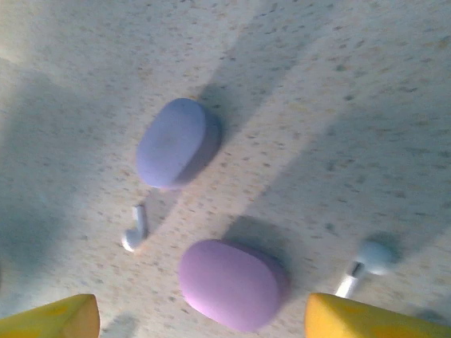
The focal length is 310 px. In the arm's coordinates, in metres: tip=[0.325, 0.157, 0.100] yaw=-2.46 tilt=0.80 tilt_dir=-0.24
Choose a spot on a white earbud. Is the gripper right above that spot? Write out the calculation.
White earbud: pixel (134, 229)
Spot straight below the gripper: (273, 284)
Offset right in the image ≈ -0.106 m
Offset up in the image ≈ 0.029 m
Image right, in the arm's axes = (cos(yaw), sin(yaw)) = (cos(-2.46), sin(-2.46)) = (-0.777, -0.630)
Image up, in the arm's axes = (-sin(yaw), cos(yaw)) = (0.630, -0.777)
Move = offset right × image right + offset up × image up = -0.106 × (-0.777, -0.630) + 0.029 × (0.630, -0.777) = (0.101, 0.044) m
New position = tip + move = (0.325, 0.157) + (0.101, 0.044) = (0.426, 0.201) m
Length of the move = √(0.101² + 0.044²) = 0.110 m
Lined up (within 0.02 m)? 0.110 ≥ 0.02, so no
